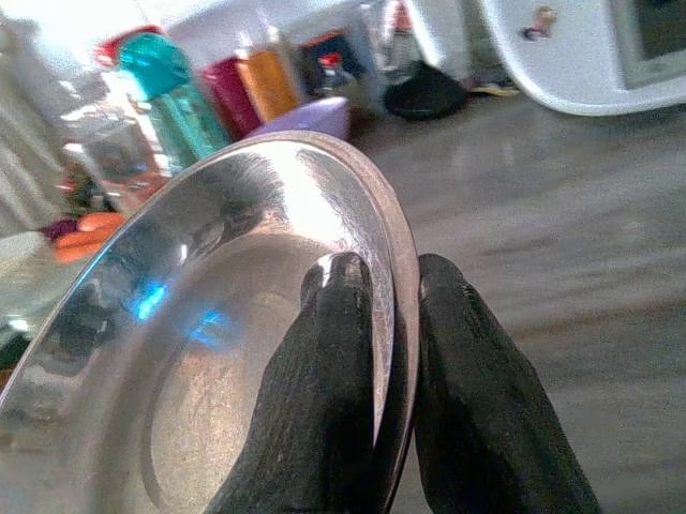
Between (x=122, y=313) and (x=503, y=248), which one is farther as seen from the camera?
(x=503, y=248)

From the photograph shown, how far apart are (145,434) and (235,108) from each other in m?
0.53

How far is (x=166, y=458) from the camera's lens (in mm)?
151

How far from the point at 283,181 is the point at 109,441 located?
0.389 feet

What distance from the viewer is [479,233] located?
0.28 metres

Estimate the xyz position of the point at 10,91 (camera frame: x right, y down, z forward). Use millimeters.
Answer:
(-634, -302, 819)

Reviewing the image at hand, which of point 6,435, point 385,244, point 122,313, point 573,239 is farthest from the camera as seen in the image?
point 573,239

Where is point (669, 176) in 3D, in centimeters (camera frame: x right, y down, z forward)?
(18.9, -4.4, 25.2)

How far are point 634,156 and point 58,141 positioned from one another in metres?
0.97

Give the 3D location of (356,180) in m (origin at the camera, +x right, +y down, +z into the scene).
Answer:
(0.003, -0.019, 0.114)

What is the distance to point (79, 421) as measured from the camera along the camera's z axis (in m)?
0.17

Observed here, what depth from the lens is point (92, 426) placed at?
0.17 meters

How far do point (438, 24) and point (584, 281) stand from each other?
1.374 feet

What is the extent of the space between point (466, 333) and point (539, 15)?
0.35m

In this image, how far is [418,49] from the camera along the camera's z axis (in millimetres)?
537

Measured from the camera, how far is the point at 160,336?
18.3 cm

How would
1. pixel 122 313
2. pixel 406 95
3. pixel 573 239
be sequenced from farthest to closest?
pixel 406 95, pixel 573 239, pixel 122 313

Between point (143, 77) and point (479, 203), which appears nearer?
point (479, 203)

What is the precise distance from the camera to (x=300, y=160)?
0.14 metres

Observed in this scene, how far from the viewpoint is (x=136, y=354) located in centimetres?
18.0

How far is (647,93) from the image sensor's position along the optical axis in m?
0.29

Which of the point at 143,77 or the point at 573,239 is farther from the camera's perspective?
the point at 143,77

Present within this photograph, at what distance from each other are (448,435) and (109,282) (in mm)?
167
